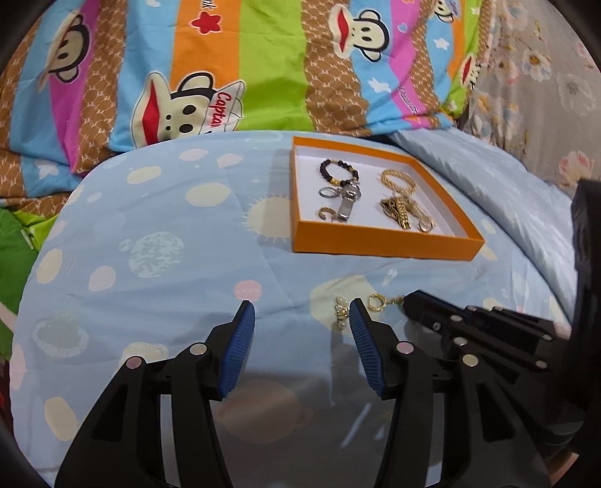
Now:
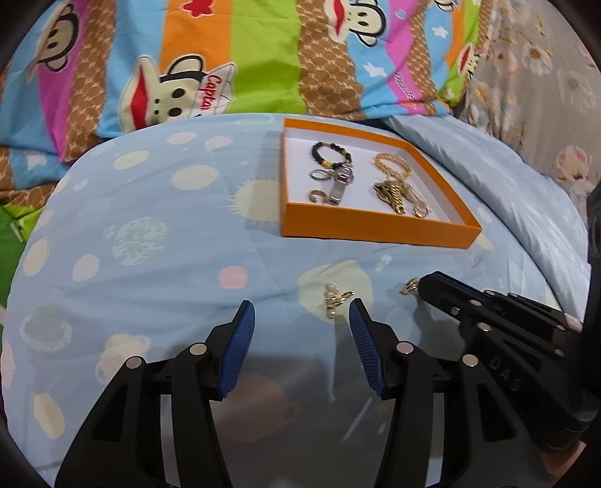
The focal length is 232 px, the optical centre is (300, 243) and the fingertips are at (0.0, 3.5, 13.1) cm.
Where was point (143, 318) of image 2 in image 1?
[161, 328]
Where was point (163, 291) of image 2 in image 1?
[180, 303]
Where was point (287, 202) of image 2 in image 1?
[298, 219]
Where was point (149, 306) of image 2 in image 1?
[167, 317]
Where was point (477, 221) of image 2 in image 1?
[480, 234]
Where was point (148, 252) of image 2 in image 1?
[165, 265]
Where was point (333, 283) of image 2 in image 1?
[342, 296]
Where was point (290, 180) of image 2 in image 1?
[300, 198]
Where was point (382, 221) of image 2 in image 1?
[388, 236]
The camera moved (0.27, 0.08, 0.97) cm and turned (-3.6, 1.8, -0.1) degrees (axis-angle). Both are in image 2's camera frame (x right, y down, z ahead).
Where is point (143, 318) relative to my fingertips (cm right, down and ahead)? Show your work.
Same point in image 1: (161, 328)
Lens distortion: too large to triangulate
Depth ≈ 11.2 cm
Right of the camera ≈ -9.5 cm
Down from the camera ≈ 4.6 cm
Offset = (right, down, depth) − fingertips = (-9.5, 4.6, 11.2) − (0.0, 3.5, 13.1) = (-9.5, 1.1, -1.9) cm
Would the fingertips close on that exact spot? no
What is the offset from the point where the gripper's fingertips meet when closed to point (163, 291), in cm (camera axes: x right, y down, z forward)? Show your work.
Same point in image 1: (180, 303)
Lens distortion: too large to triangulate
Depth ≈ 12.7 cm
Right of the camera ≈ -8.8 cm
Down from the camera ≈ 3.1 cm
Offset = (right, down, depth) − fingertips = (-8.8, 3.1, 12.7) − (0.0, 3.5, 13.1) = (-8.8, -0.4, -0.4) cm
Would the fingertips close on that exact spot? no
